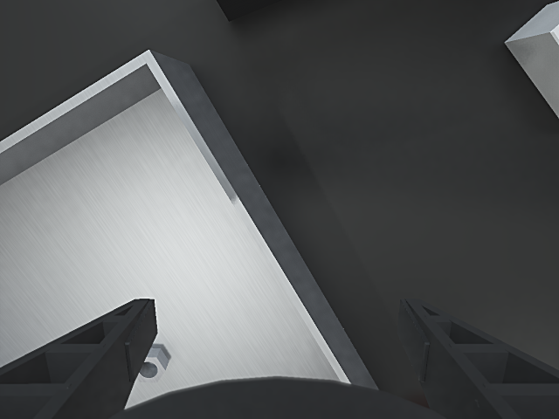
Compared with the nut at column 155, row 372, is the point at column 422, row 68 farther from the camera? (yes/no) no
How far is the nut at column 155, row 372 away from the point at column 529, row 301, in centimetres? 25.2 centimetres
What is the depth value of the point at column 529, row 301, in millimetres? 270 millimetres
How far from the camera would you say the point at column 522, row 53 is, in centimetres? 21.9 centimetres
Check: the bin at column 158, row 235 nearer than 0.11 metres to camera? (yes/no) no
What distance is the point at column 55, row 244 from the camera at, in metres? 0.251 metres
